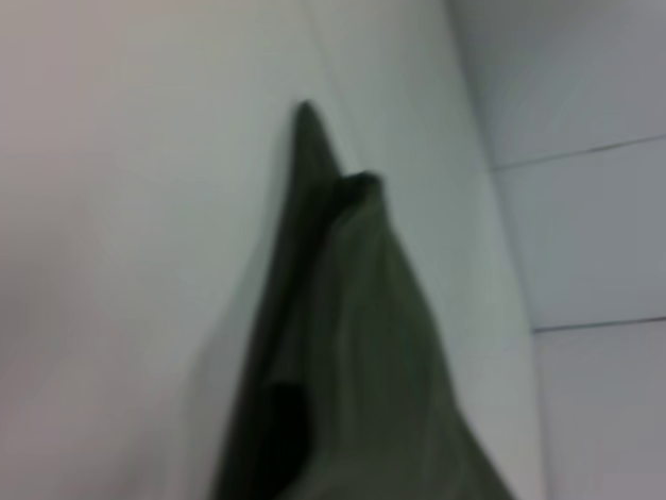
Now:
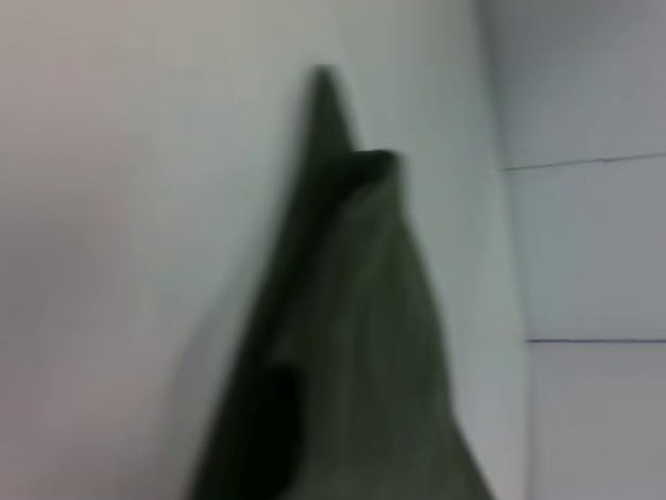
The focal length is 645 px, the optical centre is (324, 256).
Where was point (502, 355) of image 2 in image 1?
[505, 349]
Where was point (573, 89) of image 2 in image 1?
[549, 87]
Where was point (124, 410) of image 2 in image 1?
[160, 424]
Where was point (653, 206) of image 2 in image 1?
[639, 192]
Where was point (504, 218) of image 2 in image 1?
[495, 216]
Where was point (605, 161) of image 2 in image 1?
[588, 152]
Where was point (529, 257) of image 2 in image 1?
[523, 251]
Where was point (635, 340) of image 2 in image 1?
[635, 323]
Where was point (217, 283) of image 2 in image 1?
[228, 308]
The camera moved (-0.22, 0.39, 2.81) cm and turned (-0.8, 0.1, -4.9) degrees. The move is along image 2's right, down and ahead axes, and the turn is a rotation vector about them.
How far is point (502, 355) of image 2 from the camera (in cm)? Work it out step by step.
In image 1: (505, 349)
Lens distortion: small
Corrected for the turn = (505, 349) rotated by (0.8, -0.1, 4.9) degrees = (495, 355)
Disparity in x = 495 - 502 = -7 px, too small to triangulate
Depth by eye ≈ 94.3 cm
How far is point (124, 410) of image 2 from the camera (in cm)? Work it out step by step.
In image 1: (160, 424)
Lens distortion: small
Corrected for the turn = (160, 424) rotated by (0.8, -0.1, 4.9) degrees = (146, 400)
Disparity in x = 146 - 124 = 22 px
Pixels from centre = 146 - 324 = -178 px
Depth = (focal length · move right - pixels from centre · move ahead) / disparity = (645 · (-0.22) - (-178) · 2.81) / 22 = (-141.9 - (-500.18)) / 22 = 358.28 / 22 = 16.3 cm
